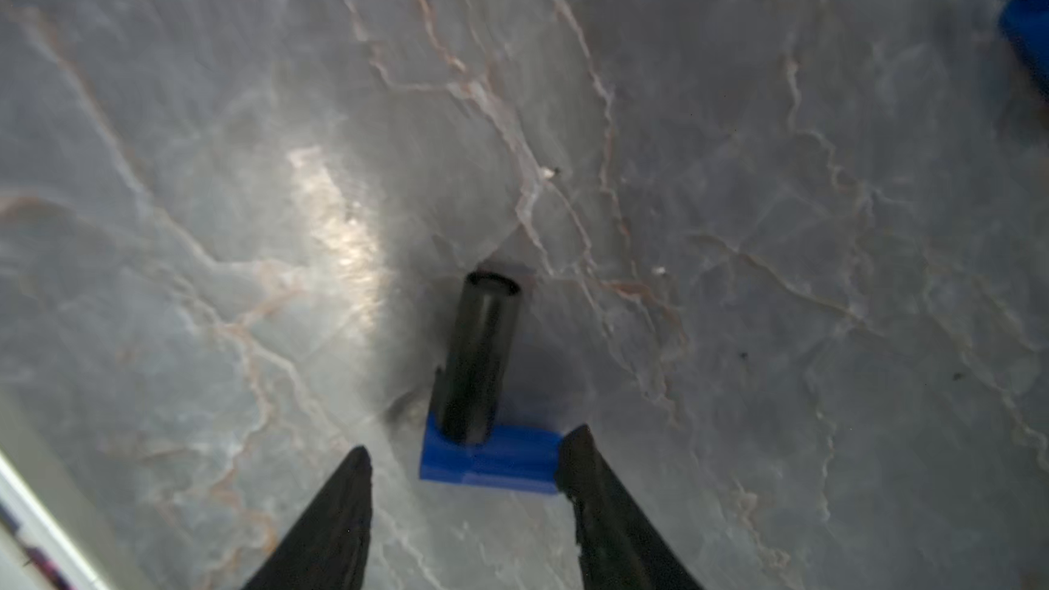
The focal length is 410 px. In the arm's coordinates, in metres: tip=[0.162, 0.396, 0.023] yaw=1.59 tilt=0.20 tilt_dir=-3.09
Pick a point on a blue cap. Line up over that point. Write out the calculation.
Blue cap: pixel (512, 461)
Spot straight below the gripper: (468, 470)
Offset right in the image ≈ 0.011 m
Offset up in the image ≈ 0.000 m
Image right, in the arm's axes = (cos(yaw), sin(yaw)) = (cos(1.59), sin(1.59)) = (-0.019, 1.000)
Image up, in the arm's axes = (-sin(yaw), cos(yaw)) = (-1.000, -0.019)
Move = offset right × image right + offset up × image up = 0.011 × (-0.019, 1.000) + 0.000 × (-1.000, -0.019) = (0.000, 0.011) m
New position = tip + move = (0.162, 0.396) + (0.000, 0.011) = (0.162, 0.407) m
Length of the move = √(0.000² + 0.011²) = 0.011 m
Lined up to begin with (within 0.02 m)? 0.011 < 0.02, so yes
